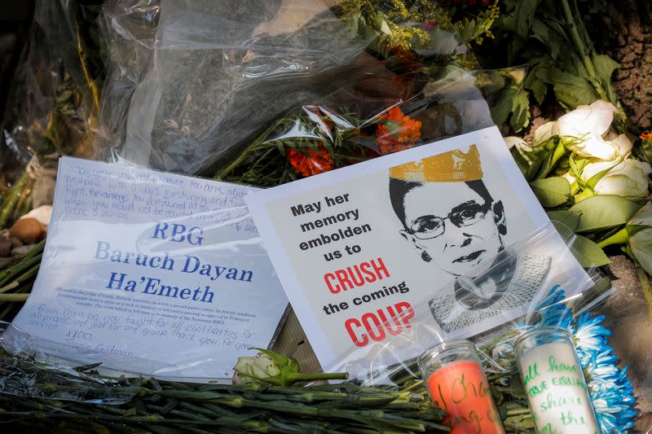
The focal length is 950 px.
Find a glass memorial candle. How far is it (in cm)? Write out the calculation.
Position in the image: (554, 382)
Endpoints: (535, 329), (574, 433)
Apparent size = √((574 - 535)² + (433 - 329)²) = 111 px
Physical size ≈ 10.9 cm
Depth = focal length · physical size / apparent size = 950 · 10.9 / 111 = 93.3 cm
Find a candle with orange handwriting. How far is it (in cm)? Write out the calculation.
Position in the image: (460, 387)
Endpoints: (437, 345), (485, 433)
Apparent size = √((485 - 437)² + (433 - 345)²) = 100 px
Physical size ≈ 9.8 cm
Depth = focal length · physical size / apparent size = 950 · 9.8 / 100 = 93.1 cm
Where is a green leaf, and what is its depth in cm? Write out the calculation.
Position in the image: (603, 212)
Endpoints: (571, 211), (640, 206)
Apparent size = √((640 - 571)² + (211 - 206)²) = 69 px
Physical size ≈ 8.2 cm
Depth = focal length · physical size / apparent size = 950 · 8.2 / 69 = 112.9 cm
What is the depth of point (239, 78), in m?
1.167
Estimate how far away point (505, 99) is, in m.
1.262
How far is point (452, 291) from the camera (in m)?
1.054
